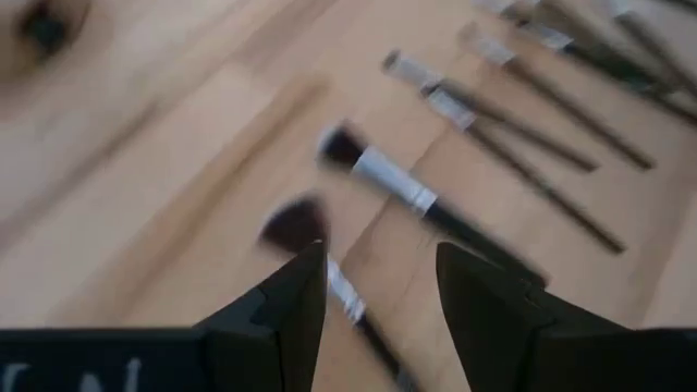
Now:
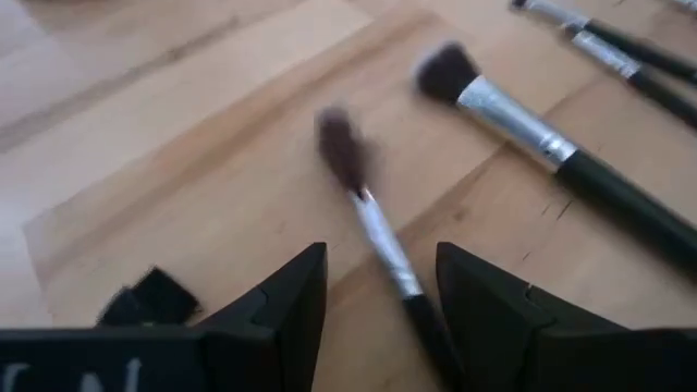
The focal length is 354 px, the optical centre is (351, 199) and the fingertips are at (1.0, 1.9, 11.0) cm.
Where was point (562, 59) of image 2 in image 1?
[422, 114]
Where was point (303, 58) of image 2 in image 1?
[224, 142]
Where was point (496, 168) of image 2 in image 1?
[385, 217]
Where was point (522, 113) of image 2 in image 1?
[397, 176]
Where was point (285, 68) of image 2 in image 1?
[212, 152]
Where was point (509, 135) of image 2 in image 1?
[391, 191]
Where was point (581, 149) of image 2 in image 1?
[439, 196]
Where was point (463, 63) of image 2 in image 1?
[352, 142]
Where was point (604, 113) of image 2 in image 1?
[453, 159]
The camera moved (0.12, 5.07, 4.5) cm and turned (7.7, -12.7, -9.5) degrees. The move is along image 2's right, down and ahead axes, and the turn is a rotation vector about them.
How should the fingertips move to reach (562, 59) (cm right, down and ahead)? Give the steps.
Match in image 1: (422, 114)
Lens distortion: small
With the camera's turn undone = (422, 114) rotated by (-7.7, 12.7, 9.5) degrees = (516, 179)
Disparity in y = 179 - 59 = 120 px
Pixels from centre = 179 - 199 = -20 px
Depth = (focal length × move down - pixels from centre × move ahead) / disparity = (354 × 5.07 - (-20) × 4.5) / 120 = (1794.78 - (-90)) / 120 = 1884.78 / 120 = 15.7 cm
Right of the camera ≈ 9.5 cm
Down from the camera ≈ -6.3 cm
Offset = (right, down, depth) - fingertips = (9.5, -6.3, 15.7) - (1.0, 1.9, 11.0) = (8.5, -8.2, 4.7) cm
Between the fingers? no
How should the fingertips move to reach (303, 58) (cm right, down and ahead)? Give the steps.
Match in image 1: (224, 142)
Lens distortion: small
With the camera's turn undone = (224, 142) rotated by (-7.7, 12.7, 9.5) degrees = (315, 179)
Disparity in y = 179 - 58 = 121 px
Pixels from centre = 179 - 199 = -20 px
Depth = (focal length × move down - pixels from centre × move ahead) / disparity = (354 × 5.07 - (-20) × 4.5) / 121 = (1794.78 - (-90)) / 121 = 1884.78 / 121 = 15.6 cm
Right of the camera = (x - centre x) × depth / focal length = (303 - 351) × 15.6 / 354 = -2.1 cm
Down from the camera = (y - centre y) × depth / focal length = (58 - 199) × 15.6 / 354 = -6.2 cm
Offset = (right, down, depth) - fingertips = (-2.1, -6.2, 15.6) - (1.0, 1.9, 11.0) = (-3.1, -8.1, 4.6) cm
Between the fingers? no
